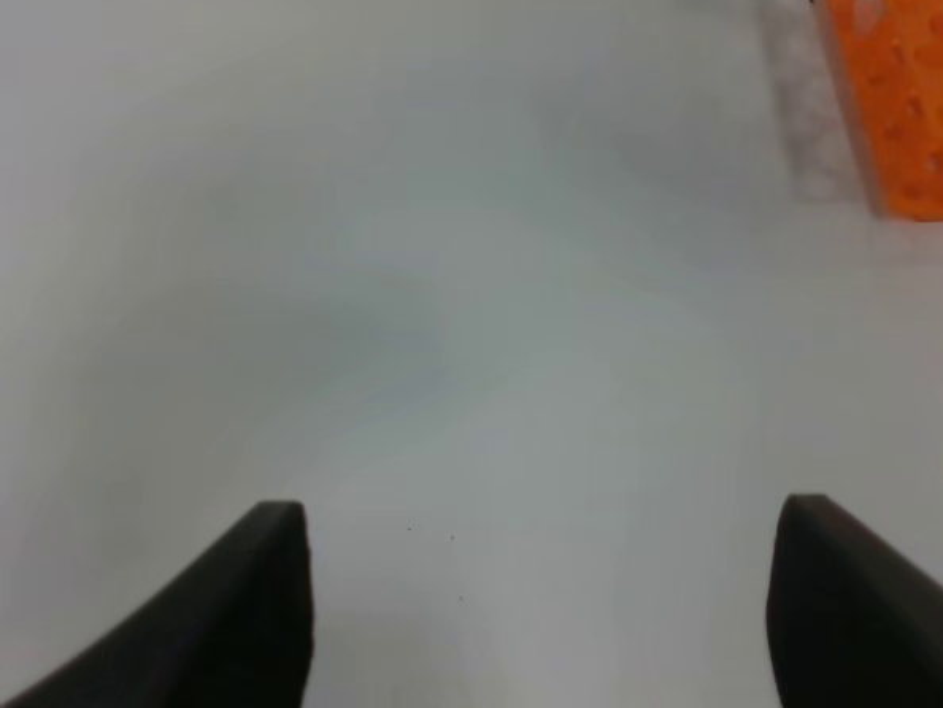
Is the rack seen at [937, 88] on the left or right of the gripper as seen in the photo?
My answer: right.
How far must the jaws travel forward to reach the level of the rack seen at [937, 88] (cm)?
Approximately 32.1 centimeters.
